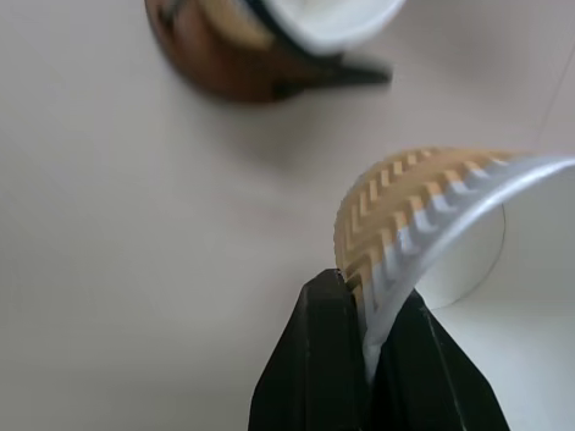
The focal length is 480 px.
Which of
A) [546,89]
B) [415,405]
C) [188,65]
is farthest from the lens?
[546,89]

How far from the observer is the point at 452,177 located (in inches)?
2.91

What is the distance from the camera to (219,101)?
0.253 metres

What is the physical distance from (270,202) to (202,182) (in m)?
0.041

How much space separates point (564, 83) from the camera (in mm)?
348

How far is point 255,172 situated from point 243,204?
0.063ft

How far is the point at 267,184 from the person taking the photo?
274 millimetres

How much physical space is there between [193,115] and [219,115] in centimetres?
1.3

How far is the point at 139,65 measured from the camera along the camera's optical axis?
0.235 metres

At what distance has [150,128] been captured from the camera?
0.245 meters

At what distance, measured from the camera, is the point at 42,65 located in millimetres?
220

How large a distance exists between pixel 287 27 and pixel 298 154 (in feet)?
0.448

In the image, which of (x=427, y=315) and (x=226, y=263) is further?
(x=226, y=263)

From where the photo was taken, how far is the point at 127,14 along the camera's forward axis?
227 millimetres

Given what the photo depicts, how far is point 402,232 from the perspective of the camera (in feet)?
0.233

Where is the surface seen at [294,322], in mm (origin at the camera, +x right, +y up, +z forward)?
(1, -16, 70)

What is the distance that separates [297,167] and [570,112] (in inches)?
9.08

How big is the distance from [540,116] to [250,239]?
0.768 ft

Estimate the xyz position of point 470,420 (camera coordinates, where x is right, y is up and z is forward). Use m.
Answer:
(0.023, -0.026, 0.059)

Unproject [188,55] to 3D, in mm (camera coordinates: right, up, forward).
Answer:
(-48, 77, 232)

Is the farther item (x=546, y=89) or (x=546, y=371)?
(x=546, y=89)

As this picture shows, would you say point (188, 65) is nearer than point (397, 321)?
No

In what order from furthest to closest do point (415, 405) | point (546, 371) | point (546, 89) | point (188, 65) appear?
point (546, 89) > point (188, 65) > point (546, 371) > point (415, 405)
